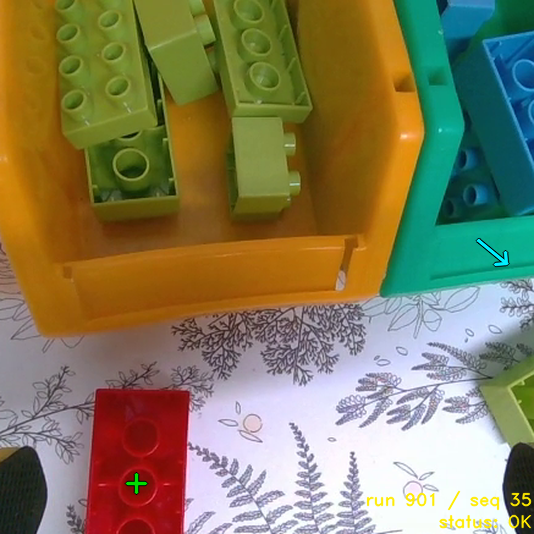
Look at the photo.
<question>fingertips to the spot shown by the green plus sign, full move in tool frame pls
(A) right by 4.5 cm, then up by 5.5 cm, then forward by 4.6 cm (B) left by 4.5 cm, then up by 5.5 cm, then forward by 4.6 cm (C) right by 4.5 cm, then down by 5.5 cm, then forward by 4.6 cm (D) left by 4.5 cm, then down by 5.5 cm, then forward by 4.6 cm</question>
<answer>D</answer>
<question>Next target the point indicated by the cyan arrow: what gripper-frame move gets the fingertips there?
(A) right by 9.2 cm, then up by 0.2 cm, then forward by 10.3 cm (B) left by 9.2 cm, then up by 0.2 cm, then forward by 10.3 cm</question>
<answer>A</answer>
